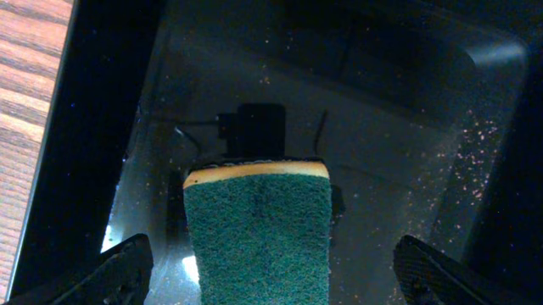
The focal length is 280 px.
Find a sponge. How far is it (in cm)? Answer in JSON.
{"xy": [259, 204], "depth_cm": 9.7}
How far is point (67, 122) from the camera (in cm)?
7.4
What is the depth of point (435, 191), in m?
0.137
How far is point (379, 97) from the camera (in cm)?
13.0
